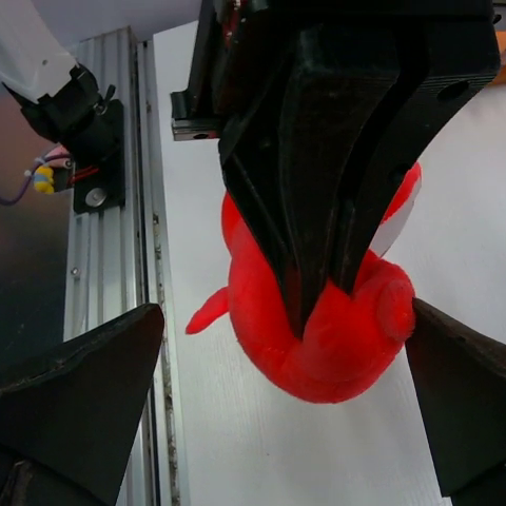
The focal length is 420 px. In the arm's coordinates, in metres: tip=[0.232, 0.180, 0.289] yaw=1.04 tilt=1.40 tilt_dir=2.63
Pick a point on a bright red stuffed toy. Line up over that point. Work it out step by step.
Bright red stuffed toy: pixel (355, 332)
Where the gripper would land: (293, 334)
Error right in the picture ≈ 0.026 m
Error up in the picture ≈ -0.008 m
Picture right, in the arm's axes = (cos(yaw), sin(yaw)) = (cos(1.04), sin(1.04)) = (0.506, 0.862)
Picture up, in the arm's axes = (-sin(yaw), cos(yaw)) = (-0.862, 0.506)
Move = error right * picture right + error up * picture up = 0.026 * (0.506, 0.862) + (-0.008) * (-0.862, 0.506) = (0.020, 0.018) m
Target = tip + move = (0.232, 0.180) + (0.020, 0.018) = (0.252, 0.198) m
Distance to move = sqrt(0.020^2 + 0.018^2) = 0.027 m
Lined up before moving (within 0.02 m)? 0.027 >= 0.02, so no
